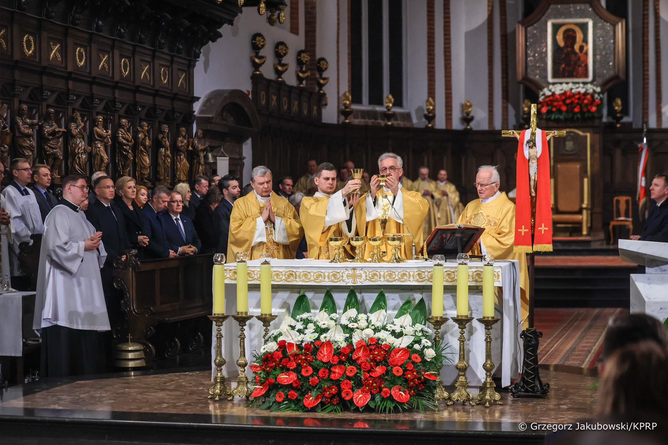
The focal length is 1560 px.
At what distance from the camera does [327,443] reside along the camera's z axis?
8355 millimetres

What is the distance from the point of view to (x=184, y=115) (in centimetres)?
2083

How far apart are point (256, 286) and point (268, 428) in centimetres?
210

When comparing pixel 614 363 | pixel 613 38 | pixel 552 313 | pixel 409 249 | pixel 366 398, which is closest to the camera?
pixel 614 363

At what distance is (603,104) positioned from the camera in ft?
110

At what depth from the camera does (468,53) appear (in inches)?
1364

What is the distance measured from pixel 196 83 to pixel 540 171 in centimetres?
1180

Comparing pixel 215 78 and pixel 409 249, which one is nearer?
pixel 409 249

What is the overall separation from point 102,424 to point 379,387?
1.61 meters

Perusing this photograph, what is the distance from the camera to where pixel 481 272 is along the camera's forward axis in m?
9.78

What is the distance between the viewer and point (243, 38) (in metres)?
24.1

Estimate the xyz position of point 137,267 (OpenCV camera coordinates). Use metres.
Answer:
(-1.70, 0.39, 13.46)

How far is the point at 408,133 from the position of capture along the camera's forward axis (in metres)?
31.8

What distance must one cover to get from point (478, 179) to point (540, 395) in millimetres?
2610

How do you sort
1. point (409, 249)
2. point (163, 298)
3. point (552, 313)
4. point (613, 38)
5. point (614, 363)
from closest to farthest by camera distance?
1. point (614, 363)
2. point (409, 249)
3. point (163, 298)
4. point (552, 313)
5. point (613, 38)

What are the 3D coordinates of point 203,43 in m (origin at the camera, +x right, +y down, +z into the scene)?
(-1.77, -2.43, 21.21)

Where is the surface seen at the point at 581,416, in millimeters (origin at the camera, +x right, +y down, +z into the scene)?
(1406, 1103, 8847)

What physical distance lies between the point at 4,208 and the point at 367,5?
2107 cm

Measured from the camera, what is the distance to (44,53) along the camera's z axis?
625 inches

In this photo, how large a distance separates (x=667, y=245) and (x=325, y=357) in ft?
7.08

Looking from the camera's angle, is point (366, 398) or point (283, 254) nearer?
point (366, 398)

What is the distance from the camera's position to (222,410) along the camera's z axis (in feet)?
30.3

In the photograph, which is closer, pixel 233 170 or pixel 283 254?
pixel 283 254
